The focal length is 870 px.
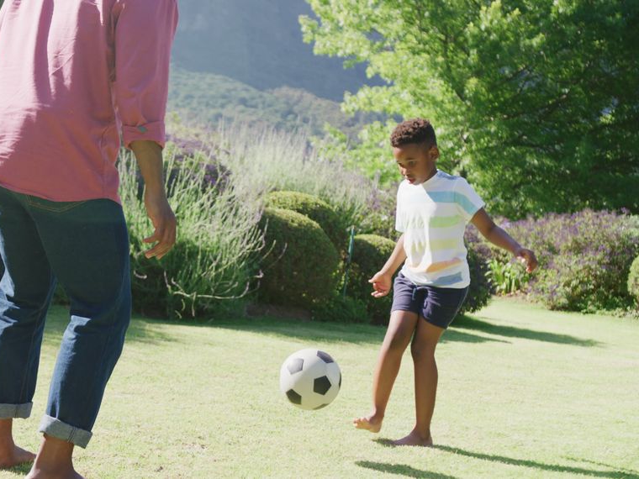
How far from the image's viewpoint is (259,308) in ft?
31.6

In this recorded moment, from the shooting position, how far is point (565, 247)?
1584 centimetres

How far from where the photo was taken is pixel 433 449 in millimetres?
3966

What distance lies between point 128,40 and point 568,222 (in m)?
14.9

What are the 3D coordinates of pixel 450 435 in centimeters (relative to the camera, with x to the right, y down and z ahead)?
(65, 97, 432)

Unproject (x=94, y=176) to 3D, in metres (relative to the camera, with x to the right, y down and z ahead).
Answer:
(-0.66, -0.19, 2.52)

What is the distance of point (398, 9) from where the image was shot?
21.7 meters

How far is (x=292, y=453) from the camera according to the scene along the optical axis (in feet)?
11.9

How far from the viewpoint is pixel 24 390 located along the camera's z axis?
286 centimetres

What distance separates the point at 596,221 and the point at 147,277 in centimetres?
1004

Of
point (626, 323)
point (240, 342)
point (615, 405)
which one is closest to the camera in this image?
point (615, 405)

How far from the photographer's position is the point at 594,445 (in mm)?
4345

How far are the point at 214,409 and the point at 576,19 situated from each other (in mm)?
19583

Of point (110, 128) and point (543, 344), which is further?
point (543, 344)

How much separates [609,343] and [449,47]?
42.9 feet

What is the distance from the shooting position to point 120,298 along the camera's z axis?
2.63 meters

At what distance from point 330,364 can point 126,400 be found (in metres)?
1.05

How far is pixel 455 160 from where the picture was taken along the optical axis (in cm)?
2247

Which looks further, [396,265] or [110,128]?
[396,265]

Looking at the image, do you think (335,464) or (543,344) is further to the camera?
(543,344)

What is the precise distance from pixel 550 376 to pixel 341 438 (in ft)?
10.6

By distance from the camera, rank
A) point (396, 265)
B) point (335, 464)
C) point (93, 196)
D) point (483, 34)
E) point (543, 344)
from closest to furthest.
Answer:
point (93, 196) → point (335, 464) → point (396, 265) → point (543, 344) → point (483, 34)

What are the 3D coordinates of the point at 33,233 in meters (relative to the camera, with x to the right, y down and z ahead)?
(-0.90, -0.02, 2.69)
